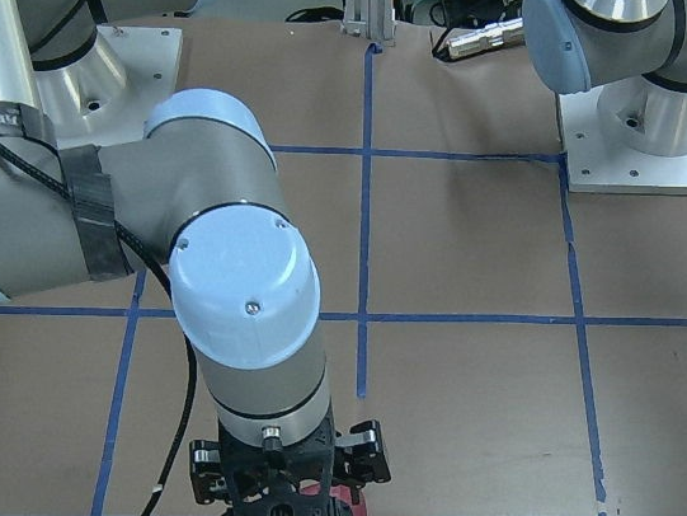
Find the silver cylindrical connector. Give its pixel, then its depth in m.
(498, 34), 1.174 m
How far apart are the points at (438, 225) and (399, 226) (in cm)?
4.7
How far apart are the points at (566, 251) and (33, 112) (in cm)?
64.3
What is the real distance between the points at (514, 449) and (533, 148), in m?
0.419
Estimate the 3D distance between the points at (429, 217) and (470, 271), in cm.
8.9
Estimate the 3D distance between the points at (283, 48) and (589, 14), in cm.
47.1
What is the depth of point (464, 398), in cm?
93.1
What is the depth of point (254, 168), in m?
0.531
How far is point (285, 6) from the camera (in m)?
2.260
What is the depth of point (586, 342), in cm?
97.8
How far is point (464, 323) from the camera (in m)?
0.978
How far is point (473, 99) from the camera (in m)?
1.140
